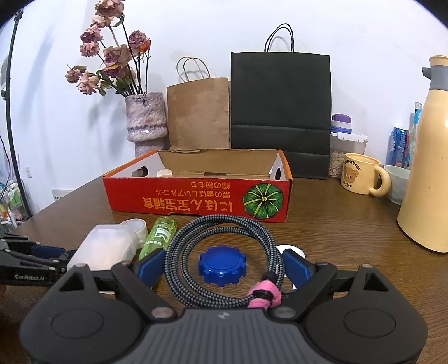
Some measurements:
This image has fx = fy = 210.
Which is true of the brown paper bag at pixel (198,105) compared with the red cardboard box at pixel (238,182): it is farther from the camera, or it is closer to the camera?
farther
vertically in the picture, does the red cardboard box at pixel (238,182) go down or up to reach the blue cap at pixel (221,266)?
down
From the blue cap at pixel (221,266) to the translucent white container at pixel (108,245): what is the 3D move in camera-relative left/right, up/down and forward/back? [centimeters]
left by 13.2 / up by 1.6 / forward by 0.1
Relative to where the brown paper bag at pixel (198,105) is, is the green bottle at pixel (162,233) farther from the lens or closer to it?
closer
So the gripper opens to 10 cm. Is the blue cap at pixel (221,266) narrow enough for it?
yes
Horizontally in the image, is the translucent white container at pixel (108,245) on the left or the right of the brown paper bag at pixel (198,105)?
left
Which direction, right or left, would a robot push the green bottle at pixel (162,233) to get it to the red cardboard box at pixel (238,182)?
right
